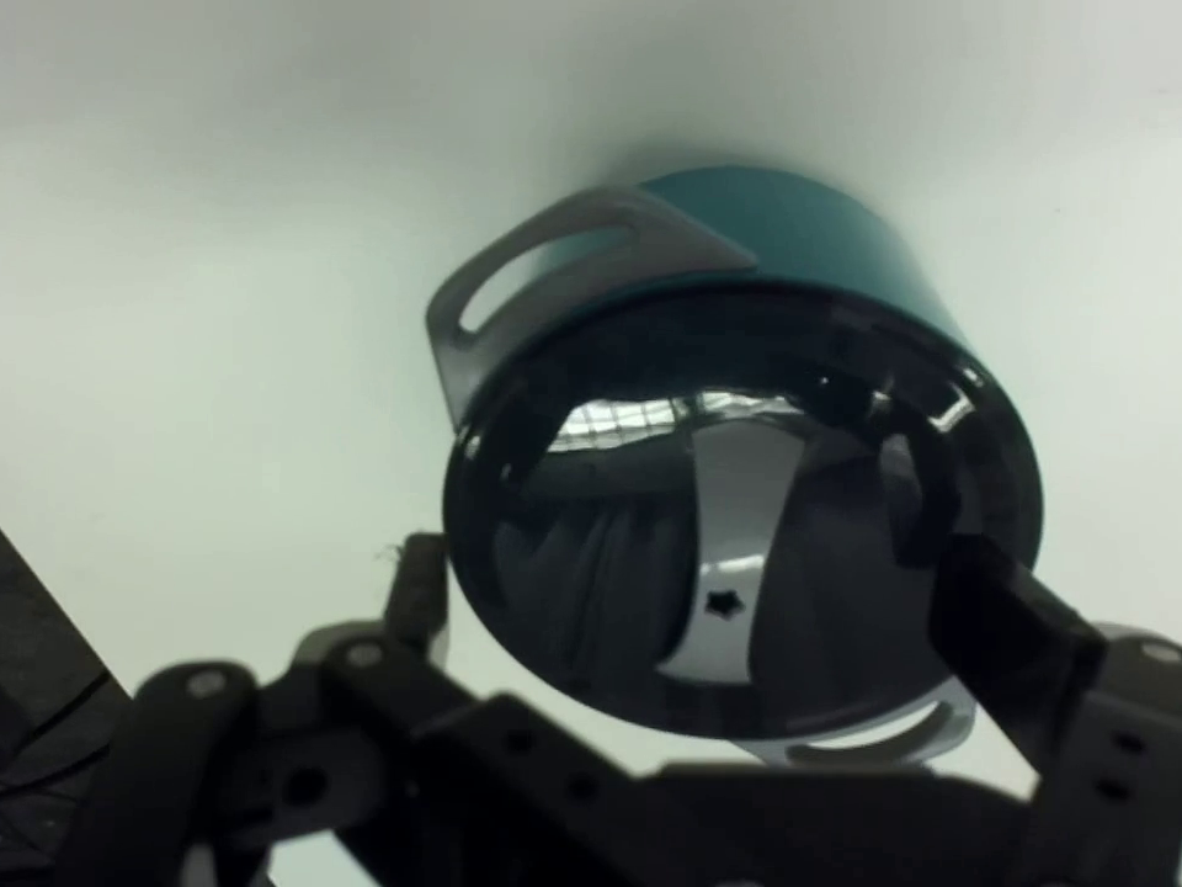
In the real world, how wide is the lid at (735, 451) in mm?
112mm
